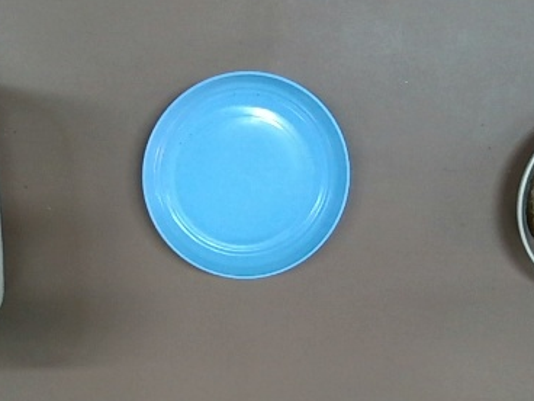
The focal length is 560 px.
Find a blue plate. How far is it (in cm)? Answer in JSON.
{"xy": [247, 157], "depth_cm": 54.8}
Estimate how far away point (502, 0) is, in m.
0.543
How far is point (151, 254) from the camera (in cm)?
56.8
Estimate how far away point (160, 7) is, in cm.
52.4
